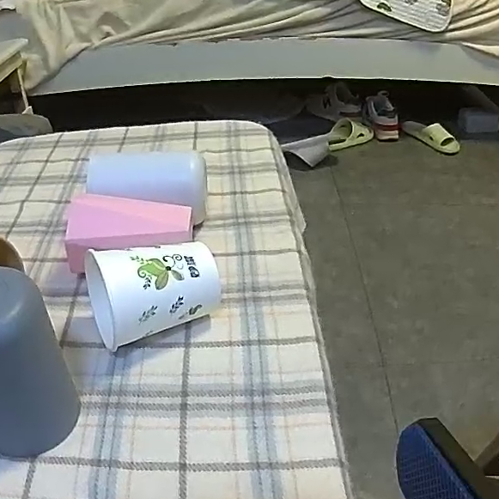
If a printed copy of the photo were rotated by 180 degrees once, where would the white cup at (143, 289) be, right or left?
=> right
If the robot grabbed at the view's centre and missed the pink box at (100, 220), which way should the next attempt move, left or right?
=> left
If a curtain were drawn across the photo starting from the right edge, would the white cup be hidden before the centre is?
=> no
